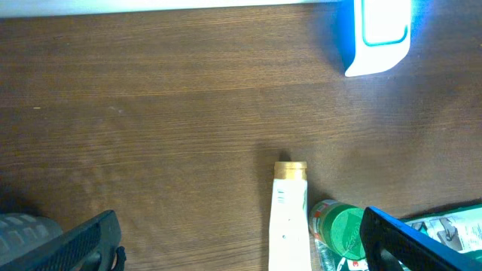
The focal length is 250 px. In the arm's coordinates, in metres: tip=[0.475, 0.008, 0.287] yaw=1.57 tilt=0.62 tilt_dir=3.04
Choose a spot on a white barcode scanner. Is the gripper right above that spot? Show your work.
White barcode scanner: at (382, 19)
Going straight down, the gripper lands at: (228, 186)
Error right in the picture ~ 0.223 m
Error up in the picture ~ 0.246 m
Picture right, in the arm's axes = (cos(yaw), sin(yaw)) = (cos(1.57), sin(1.57)) = (0.001, 1.000)
Picture up, in the arm's axes = (-sin(yaw), cos(yaw)) = (-1.000, 0.001)
Move = error right * picture right + error up * picture up = 0.223 * (0.001, 1.000) + 0.246 * (-1.000, 0.001) = (-0.246, 0.223) m
Target = tip + move = (0.475, 0.008) + (-0.246, 0.223) = (0.229, 0.231) m
Length of the move = sqrt((-0.246)**2 + 0.223**2) = 0.332 m
Lined up (within 0.02 m)? 0.332 >= 0.02, so no
